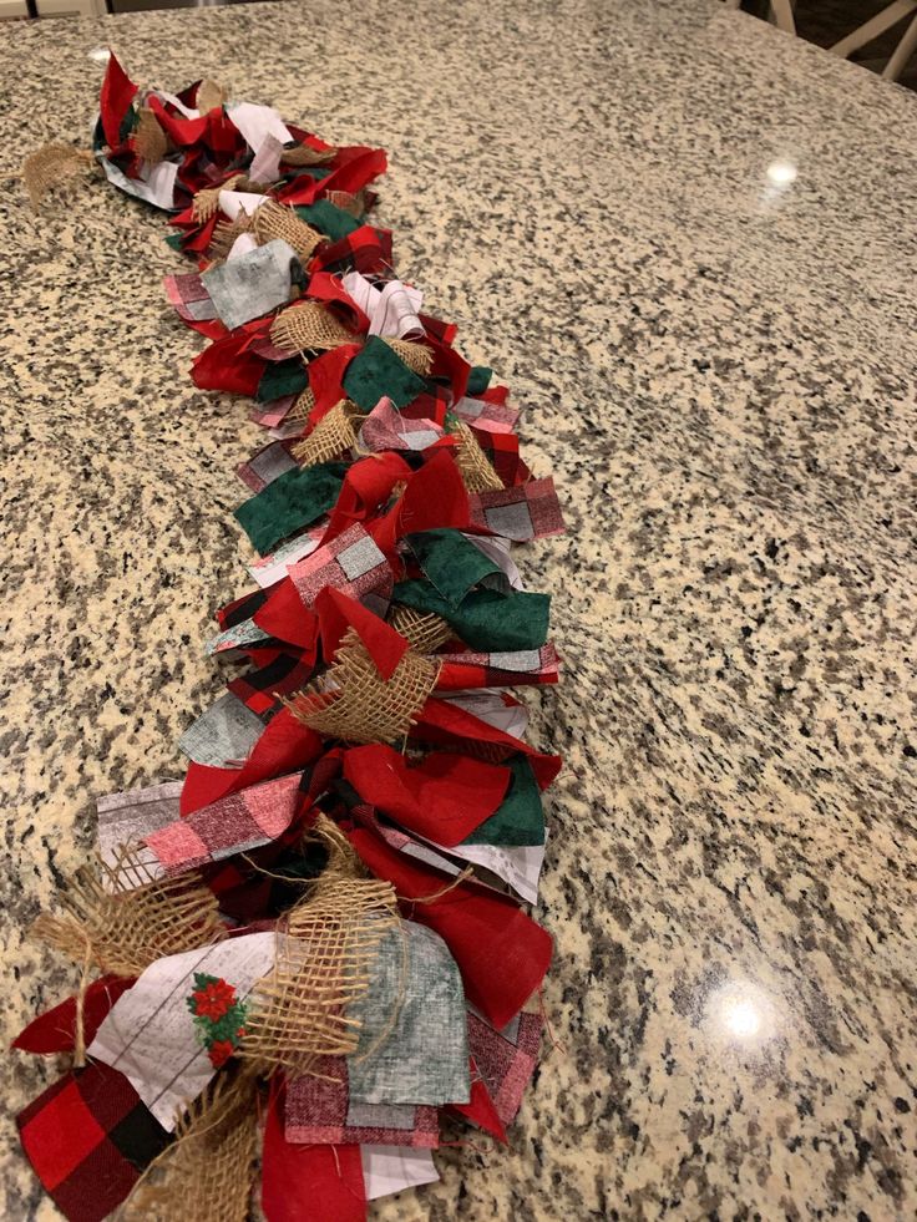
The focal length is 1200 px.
* **width (the black and red buffalo check fabric at (x=90, y=1140)):** 5.7 centimeters.
* **width (the white fabric strip at (x=170, y=1022)):** 4.7 centimeters.
* **width (the teal green fabric square at (x=411, y=1024)):** 4.8 centimeters.
* **the white fabric strip at (x=170, y=1022) distance from viewpoint:** 46.8 centimeters.
* **depth to the red plaid fabric at (x=227, y=826):** 52.3 centimeters.
